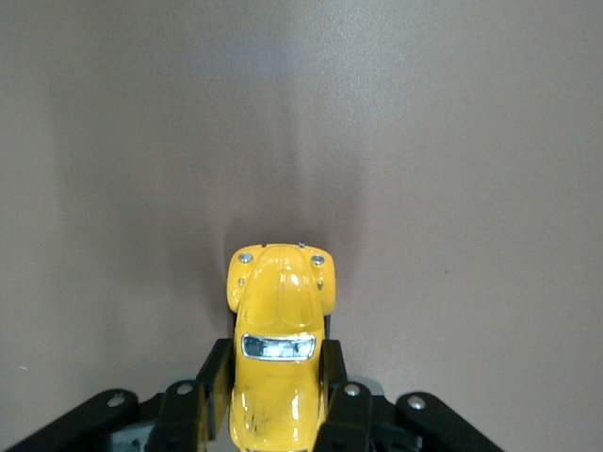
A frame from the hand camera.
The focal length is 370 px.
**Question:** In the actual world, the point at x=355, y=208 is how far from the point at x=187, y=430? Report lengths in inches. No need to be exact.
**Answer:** The distance from the point at x=355, y=208 to the point at x=187, y=430 is 5 in.

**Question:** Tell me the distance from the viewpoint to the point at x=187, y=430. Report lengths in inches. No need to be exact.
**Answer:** The depth of the point at x=187, y=430 is 4 in.

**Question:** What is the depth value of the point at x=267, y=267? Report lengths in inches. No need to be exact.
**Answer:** The point at x=267, y=267 appears at a camera distance of 6 in.

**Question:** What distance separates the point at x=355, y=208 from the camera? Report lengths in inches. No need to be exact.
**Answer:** In this image, the depth of the point at x=355, y=208 is roughly 7 in.

